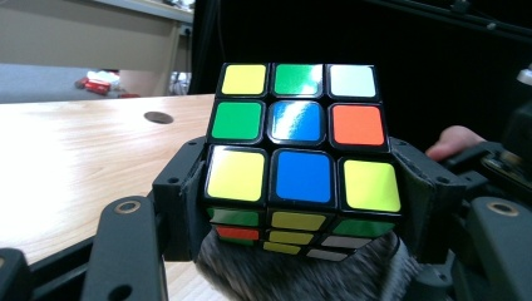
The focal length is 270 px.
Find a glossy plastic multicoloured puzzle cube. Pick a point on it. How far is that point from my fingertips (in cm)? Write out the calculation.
Where the fingertips would meet: pixel (288, 168), depth ≈ 11.4 cm
Glossy plastic multicoloured puzzle cube: pixel (301, 198), depth ≈ 8.0 cm
Ahead = object depth − fingertip depth = 8.0 − 11.4 = -3.4 cm
Right of the fingertips ≈ 0.1 cm
Down from the fingertips ≈ 0.7 cm
Total distance = √(ahead² + right² + down²) = √((-3.4)² + 0.1² + 0.7²) = 3.5 cm
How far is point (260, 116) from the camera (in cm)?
9.6
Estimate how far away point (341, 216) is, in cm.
7.9
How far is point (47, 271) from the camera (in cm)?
6.1
